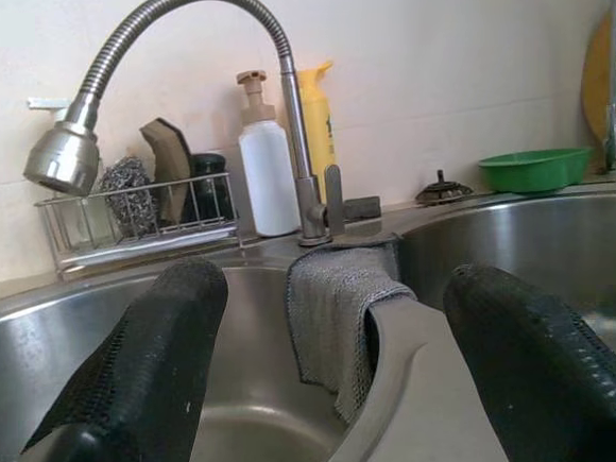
**I want to know how far point (64, 71) is from the grey cloth located at (338, 314).**
About 42.2 cm apart.

**How far away does the grey cloth located at (338, 314) sit from the point where this was shot?**
Maybe 32.9 cm.

**Any idea how far point (18, 274) is from point (411, 12)?**
Roughly 60.3 cm.

**distance camera point (578, 298)**
Estimated at 52.6 cm.

**which one closer to camera, point (411, 12) or point (64, 71)?**
Going with point (64, 71).

**Along the viewing direction, how far away is point (604, 153)?**
Somewhere near 59.5 cm.

**How far is point (154, 417) from where the picture was taken?**
About 6.1 cm from the camera.

